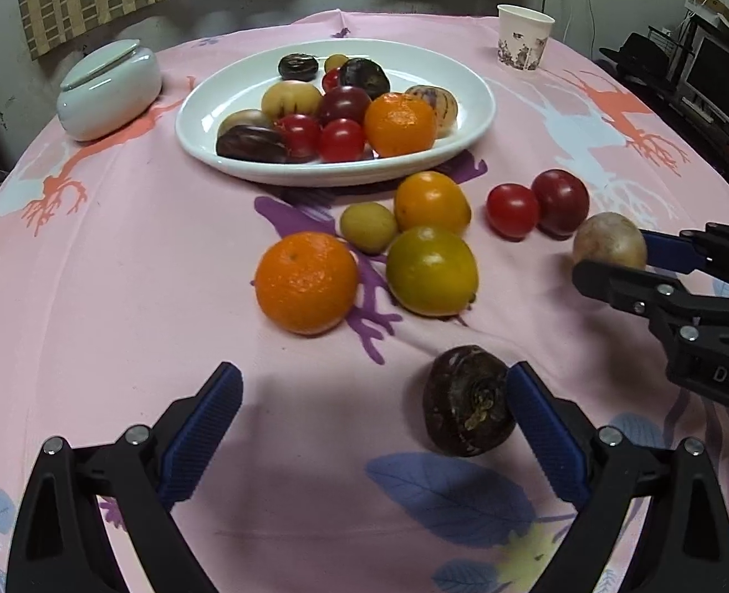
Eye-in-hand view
From where this photo was taken, how far away is the surface at [440, 337]? In cm, please. Tell me briefly. Answer: It's 14.8 centimeters away.
What's the camera's distance to the surface at [562, 306]? In cm, please. Tell me briefly. Answer: Roughly 16.0 centimeters from the viewpoint.
How much distance lies between the surface at [273, 56] and the surface at [471, 388], point to point? In cm, please. Tell me briefly. Answer: 35.3 centimeters
i need the depth for the surface at [471, 388]
In cm, please. Tell me briefly. Answer: 11.3 centimeters or so.
How far away does the surface at [193, 95] sit from the point where this was shot? In cm, please. Tell me briefly. Answer: 22.8 centimeters.
Of the surface at [192, 211] and the surface at [483, 551], which is a longer way from the camera? Tell me briefly. Answer: I'd go with the surface at [192, 211].
i need the depth for the surface at [273, 56]
In cm, please. Tell me briefly. Answer: 28.2 centimeters.
